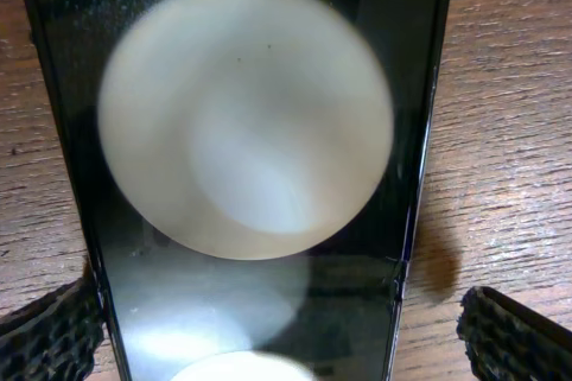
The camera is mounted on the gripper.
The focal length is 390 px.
### From the tips of the fingers, how far is it to the phone at pixel <305, 308> in inches?
0.2 inches

